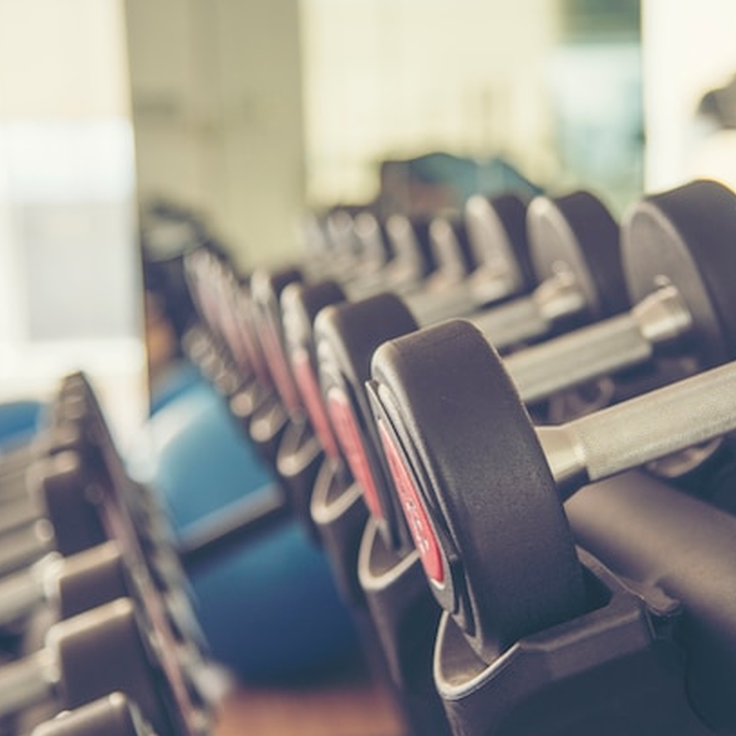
Longest visible extent of the black rubber weight plate located at <481, 483>? [inches] No need to be exact.
6

how long the red label on dumbbell located at <413, 510> is? [inches] No need to be exact.
3

Nearer to camera: the dumbbell located at <603, 348>, or the red label on dumbbell located at <413, 510>?
red label on dumbbell

